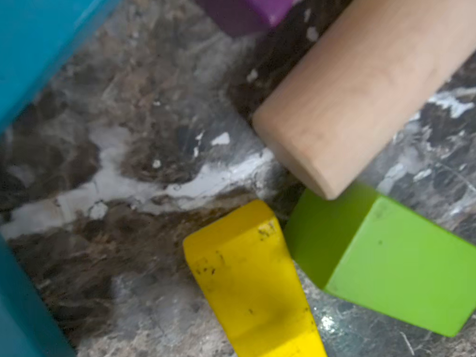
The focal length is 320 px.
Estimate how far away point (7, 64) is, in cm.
6.5
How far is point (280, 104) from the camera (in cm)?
7.6
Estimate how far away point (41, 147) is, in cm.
8.5
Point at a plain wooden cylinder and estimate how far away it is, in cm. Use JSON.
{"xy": [431, 7], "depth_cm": 6.8}
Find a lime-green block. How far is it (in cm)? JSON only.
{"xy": [374, 255], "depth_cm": 8.7}
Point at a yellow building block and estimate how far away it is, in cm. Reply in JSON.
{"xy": [237, 253], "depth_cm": 9.4}
